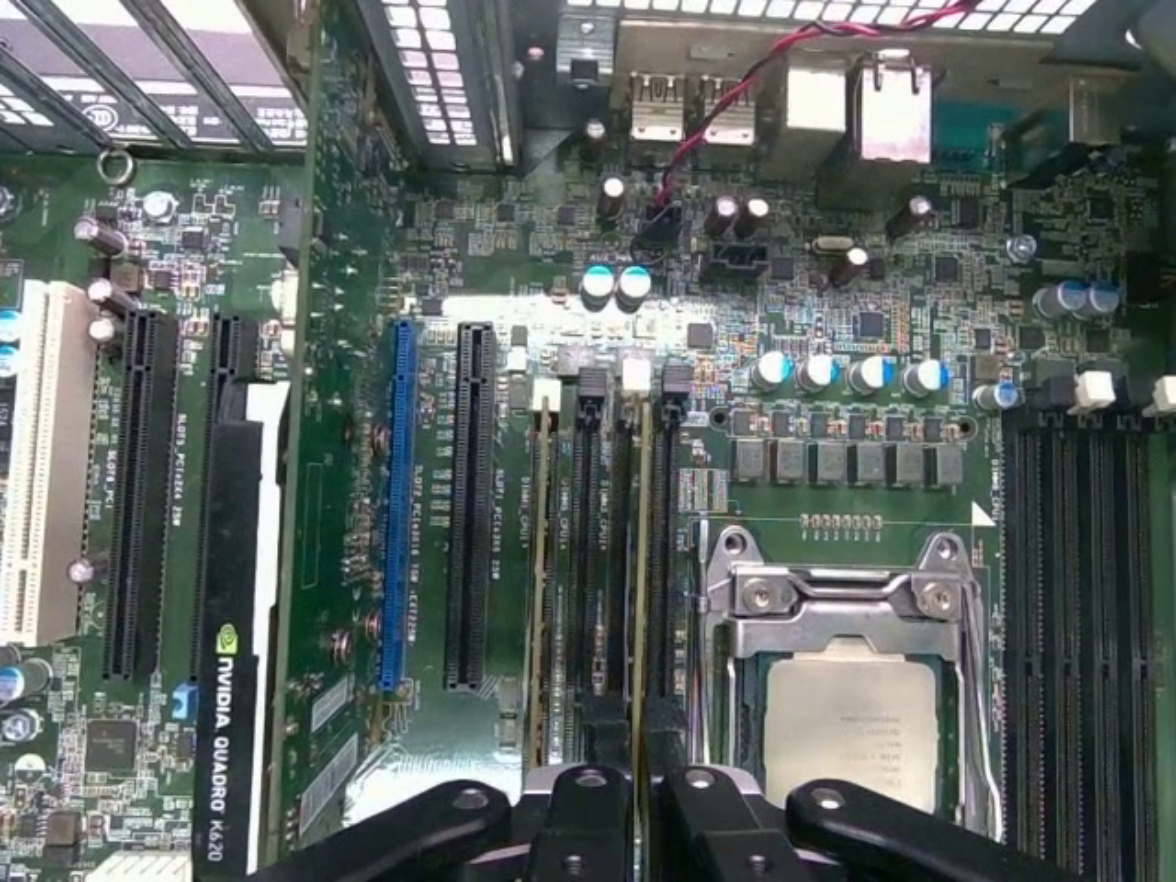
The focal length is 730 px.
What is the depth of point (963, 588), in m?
0.18
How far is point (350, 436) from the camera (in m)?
0.14
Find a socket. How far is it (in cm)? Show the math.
Position in the image: (849, 691)
Endpoints: (702, 664), (981, 671)
Size in the image = √((981 - 702)² + (671 - 664)²) = 279 px
Physical size ≈ 7.2 cm
Distance = focal length × physical size / size in the image = 730 × 7.2 / 279 = 18.8 cm
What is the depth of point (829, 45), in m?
0.16
